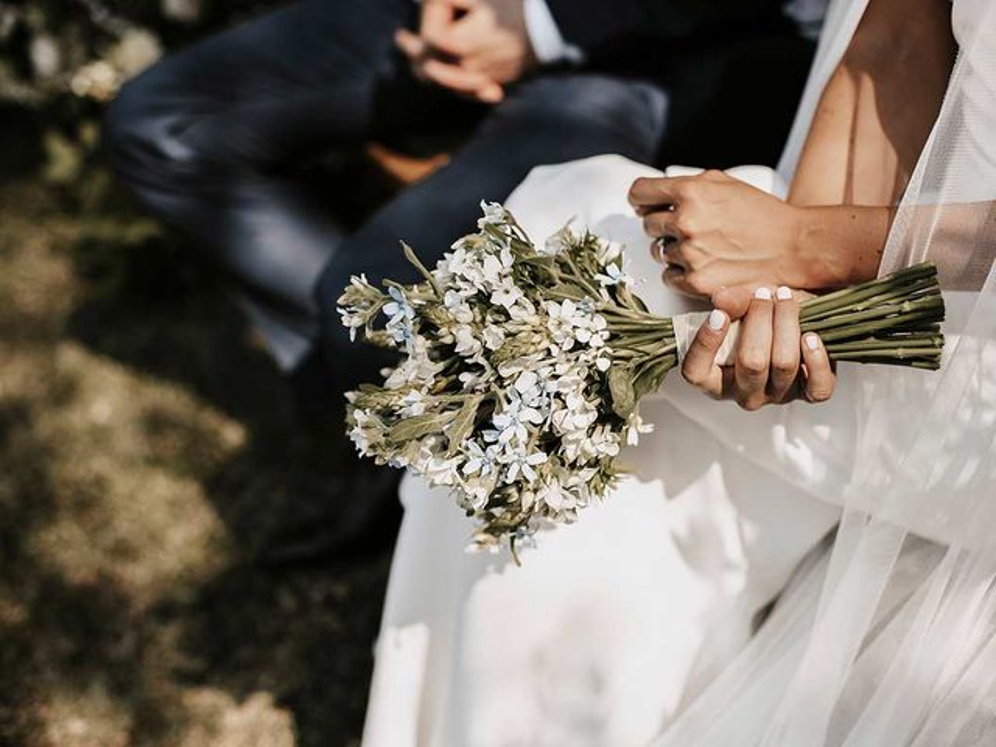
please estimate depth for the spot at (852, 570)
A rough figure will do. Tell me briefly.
The camera is 102 cm from the spot at (852, 570).

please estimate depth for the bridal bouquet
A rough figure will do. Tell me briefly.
The camera is 97 cm from the bridal bouquet.

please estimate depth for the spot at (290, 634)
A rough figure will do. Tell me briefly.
The camera is 149 cm from the spot at (290, 634).

